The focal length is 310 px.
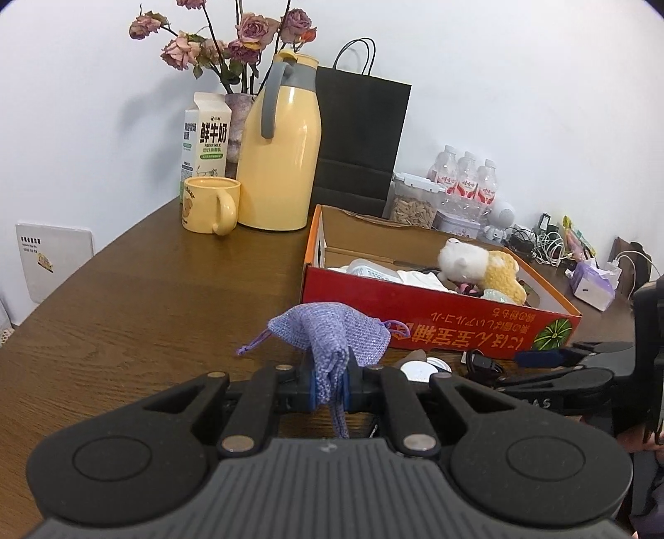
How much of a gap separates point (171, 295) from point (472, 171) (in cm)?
76.4

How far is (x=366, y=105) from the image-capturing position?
1.887 feet

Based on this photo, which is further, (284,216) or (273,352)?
(284,216)

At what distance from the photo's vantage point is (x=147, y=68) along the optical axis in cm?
56.6

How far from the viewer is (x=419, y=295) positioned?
26.2 cm

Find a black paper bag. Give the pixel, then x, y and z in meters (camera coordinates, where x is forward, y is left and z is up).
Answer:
(357, 137), at (0.605, -0.059, 0.294)

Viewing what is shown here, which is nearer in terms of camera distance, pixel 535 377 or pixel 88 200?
pixel 535 377

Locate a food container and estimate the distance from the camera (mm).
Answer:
[415, 199], 650 mm

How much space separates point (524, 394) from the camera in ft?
0.55

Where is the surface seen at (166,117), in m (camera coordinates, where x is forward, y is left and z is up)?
(0.636, 0.417, 0.406)

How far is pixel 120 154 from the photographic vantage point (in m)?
0.66

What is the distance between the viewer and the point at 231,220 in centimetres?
43.2

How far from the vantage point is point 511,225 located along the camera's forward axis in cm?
76.3

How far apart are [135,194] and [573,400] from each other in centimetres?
95.2

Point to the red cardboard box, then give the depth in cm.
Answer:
(415,315), 27.3 cm

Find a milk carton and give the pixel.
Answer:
(206,133)

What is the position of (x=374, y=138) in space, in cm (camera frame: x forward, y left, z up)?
(60.4, -9.4, 29.2)

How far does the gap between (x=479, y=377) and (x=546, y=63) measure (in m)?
0.97

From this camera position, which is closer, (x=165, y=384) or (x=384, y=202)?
(x=165, y=384)

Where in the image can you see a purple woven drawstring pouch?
(332, 332)

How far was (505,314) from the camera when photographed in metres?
0.27

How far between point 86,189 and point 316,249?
83.5 cm

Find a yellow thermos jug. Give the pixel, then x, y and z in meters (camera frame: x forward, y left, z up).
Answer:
(282, 162), at (0.480, 0.077, 0.188)
